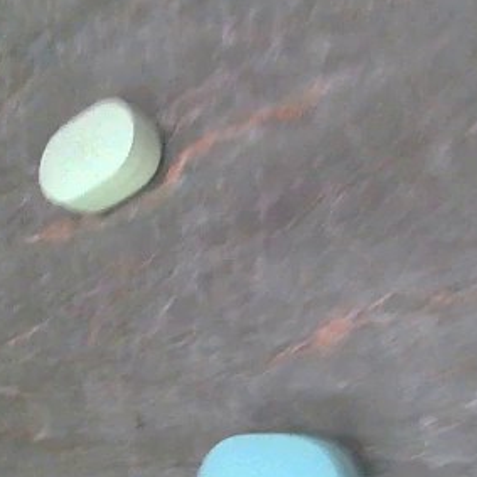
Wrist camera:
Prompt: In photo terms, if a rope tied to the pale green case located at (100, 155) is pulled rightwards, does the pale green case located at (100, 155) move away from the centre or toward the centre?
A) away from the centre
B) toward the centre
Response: B) toward the centre

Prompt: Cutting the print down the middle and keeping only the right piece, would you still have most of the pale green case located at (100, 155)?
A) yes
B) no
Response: B) no

